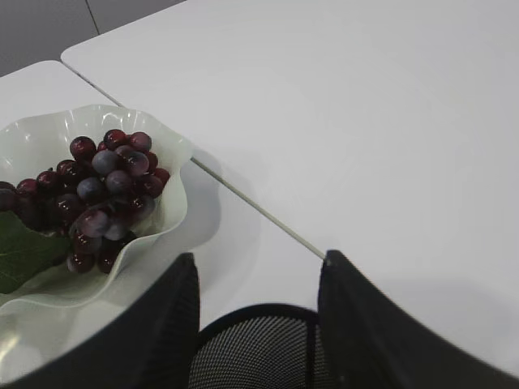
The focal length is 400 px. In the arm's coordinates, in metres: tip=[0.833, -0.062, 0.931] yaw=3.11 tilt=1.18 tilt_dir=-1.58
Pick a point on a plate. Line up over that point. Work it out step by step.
Plate: pixel (172, 198)
Where the gripper would land: (265, 360)
Error right in the picture ≈ -0.069 m
Error up in the picture ≈ 0.135 m
Picture right, in the arm's axes = (cos(yaw), sin(yaw)) = (cos(3.11), sin(3.11)) = (-1.000, 0.032)
Picture up, in the arm's axes = (-sin(yaw), cos(yaw)) = (-0.032, -1.000)
Move = error right · picture right + error up · picture up = -0.069 · (-1.000, 0.032) + 0.135 · (-0.032, -1.000) = (0.065, -0.137) m
Goal = tip + move = (0.833, -0.062) + (0.065, -0.137) = (0.898, -0.199) m
Distance to move = √(0.065² + (-0.137)²) = 0.152 m
Lined up before the move (within 0.02 m)? 0.152 ≥ 0.02, so no
